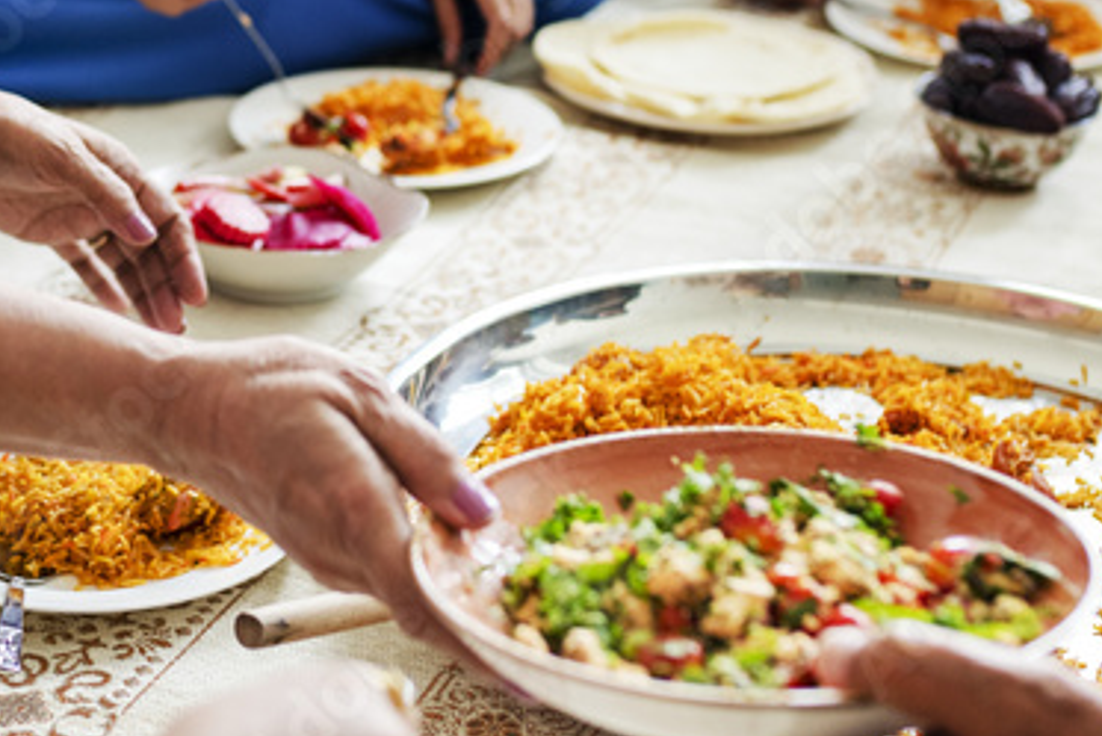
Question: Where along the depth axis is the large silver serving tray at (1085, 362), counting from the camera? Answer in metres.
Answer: 1.59 meters

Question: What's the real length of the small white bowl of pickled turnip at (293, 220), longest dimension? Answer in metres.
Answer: 0.13 meters

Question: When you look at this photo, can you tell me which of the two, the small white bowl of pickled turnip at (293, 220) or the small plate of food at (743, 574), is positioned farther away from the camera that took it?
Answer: the small white bowl of pickled turnip

